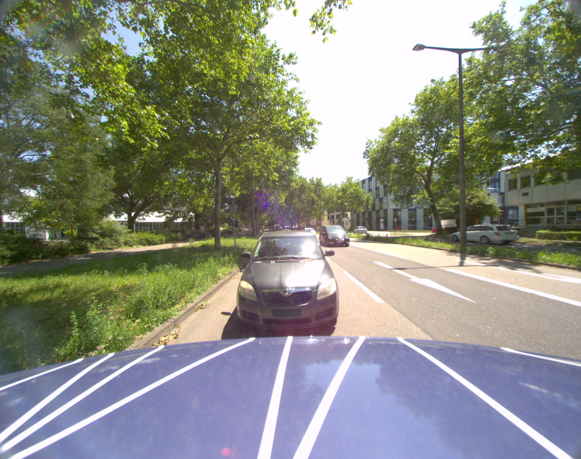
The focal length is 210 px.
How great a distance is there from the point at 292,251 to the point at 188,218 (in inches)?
1478

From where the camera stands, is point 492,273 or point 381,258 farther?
point 381,258

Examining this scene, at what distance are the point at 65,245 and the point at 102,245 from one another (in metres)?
1.73

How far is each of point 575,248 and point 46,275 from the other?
2584 centimetres

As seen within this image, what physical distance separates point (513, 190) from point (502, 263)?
92.0ft

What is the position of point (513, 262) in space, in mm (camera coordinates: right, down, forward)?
(8933, 1296, 8533)

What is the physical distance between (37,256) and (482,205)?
48.3m

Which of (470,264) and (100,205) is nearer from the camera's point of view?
(470,264)

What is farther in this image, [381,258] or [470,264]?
[381,258]

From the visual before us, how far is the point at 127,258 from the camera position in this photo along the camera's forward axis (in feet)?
34.9

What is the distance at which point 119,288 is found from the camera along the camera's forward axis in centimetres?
548

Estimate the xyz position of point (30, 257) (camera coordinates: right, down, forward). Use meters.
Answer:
(-12.14, 1.29, 10.01)

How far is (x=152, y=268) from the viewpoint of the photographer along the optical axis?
781 cm

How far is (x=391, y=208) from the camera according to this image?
203 ft

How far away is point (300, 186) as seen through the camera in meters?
51.1

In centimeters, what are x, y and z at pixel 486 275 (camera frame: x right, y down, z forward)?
(630, 147, 688)

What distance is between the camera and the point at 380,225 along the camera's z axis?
5850cm

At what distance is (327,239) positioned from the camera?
17.2m

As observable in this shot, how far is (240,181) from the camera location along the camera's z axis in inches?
711

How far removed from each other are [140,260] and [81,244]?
6.00 m

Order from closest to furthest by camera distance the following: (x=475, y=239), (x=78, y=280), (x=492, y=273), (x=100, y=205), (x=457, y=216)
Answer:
(x=78, y=280) → (x=492, y=273) → (x=100, y=205) → (x=475, y=239) → (x=457, y=216)

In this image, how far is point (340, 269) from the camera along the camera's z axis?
8.38 metres

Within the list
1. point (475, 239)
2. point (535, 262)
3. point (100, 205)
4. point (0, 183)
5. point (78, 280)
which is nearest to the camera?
point (78, 280)
